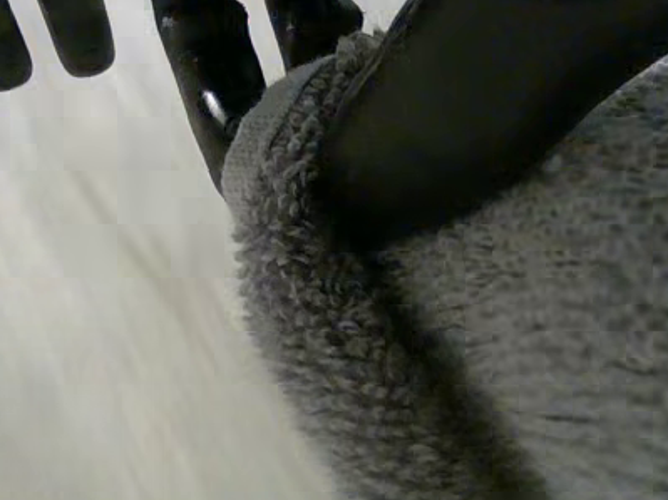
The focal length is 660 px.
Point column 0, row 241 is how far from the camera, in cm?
60.4
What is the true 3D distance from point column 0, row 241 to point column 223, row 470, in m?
0.303
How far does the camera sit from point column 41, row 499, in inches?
21.4
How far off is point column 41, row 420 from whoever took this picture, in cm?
56.4
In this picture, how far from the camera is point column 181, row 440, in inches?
23.2
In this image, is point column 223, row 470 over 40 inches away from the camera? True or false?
false
